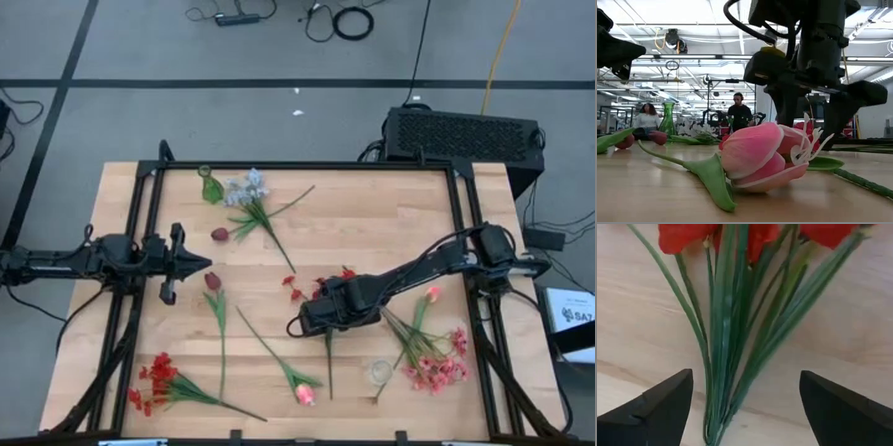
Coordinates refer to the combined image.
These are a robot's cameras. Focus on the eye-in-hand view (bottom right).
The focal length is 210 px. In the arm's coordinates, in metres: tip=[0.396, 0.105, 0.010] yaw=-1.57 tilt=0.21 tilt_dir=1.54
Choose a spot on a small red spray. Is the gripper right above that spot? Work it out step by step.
Small red spray: pixel (727, 321)
Going straight down, the gripper lands at: (751, 366)
Offset right in the picture ≈ -0.013 m
Offset up in the picture ≈ 0.027 m
Picture right, in the arm's axes = (cos(yaw), sin(yaw)) = (cos(-1.57), sin(-1.57)) = (0.001, -1.000)
Picture up, in the arm's axes = (-sin(yaw), cos(yaw)) = (1.000, 0.001)
Move = offset right × picture right + offset up × picture up = -0.013 × (0.001, -1.000) + 0.027 × (1.000, 0.001) = (0.027, 0.013) m
Goal = tip + move = (0.396, 0.105) + (0.027, 0.013) = (0.423, 0.118) m
Distance to move = √(0.027² + 0.013²) = 0.030 m
Lined up (within 0.02 m)? 0.030 ≥ 0.02, so no
